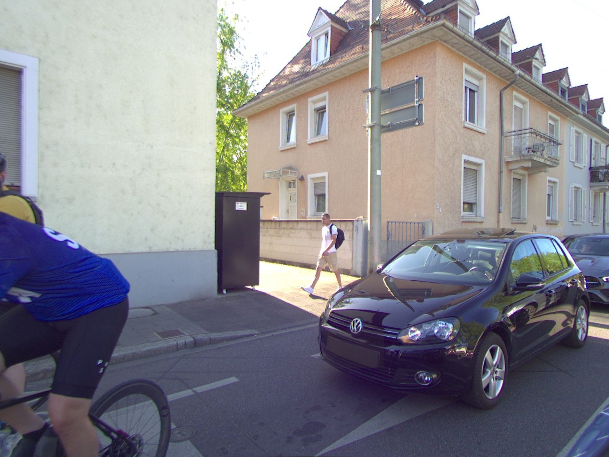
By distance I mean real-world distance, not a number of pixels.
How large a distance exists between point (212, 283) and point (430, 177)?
8140mm

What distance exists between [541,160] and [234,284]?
48.1ft

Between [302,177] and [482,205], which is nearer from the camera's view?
[482,205]

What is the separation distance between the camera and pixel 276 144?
1886 cm

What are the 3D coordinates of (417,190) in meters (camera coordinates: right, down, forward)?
(3.78, -1.21, 12.58)

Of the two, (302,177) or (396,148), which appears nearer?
(396,148)

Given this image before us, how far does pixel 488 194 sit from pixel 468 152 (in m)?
2.06

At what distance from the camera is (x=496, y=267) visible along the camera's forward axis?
397 cm

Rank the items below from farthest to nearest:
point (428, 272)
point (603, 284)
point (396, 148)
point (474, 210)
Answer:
point (474, 210) > point (396, 148) > point (603, 284) > point (428, 272)

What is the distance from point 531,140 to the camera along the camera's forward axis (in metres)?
16.8

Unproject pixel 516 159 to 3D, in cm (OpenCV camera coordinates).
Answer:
(873, -272, 1540)

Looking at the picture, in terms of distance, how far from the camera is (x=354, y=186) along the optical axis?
48.5 ft

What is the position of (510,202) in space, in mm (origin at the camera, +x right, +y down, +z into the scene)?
(8603, -1034, 15624)

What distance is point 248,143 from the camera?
21.0 meters

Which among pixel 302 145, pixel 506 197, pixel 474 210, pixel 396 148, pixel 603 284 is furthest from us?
pixel 302 145

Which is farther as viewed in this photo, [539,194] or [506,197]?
[539,194]

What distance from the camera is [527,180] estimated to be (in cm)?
1683

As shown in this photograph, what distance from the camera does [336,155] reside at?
15.5 meters

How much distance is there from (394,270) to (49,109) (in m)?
5.38

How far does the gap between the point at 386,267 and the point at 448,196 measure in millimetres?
8925

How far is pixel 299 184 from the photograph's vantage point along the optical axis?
17431mm

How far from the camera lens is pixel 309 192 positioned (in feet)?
55.4

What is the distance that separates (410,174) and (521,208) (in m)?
7.42
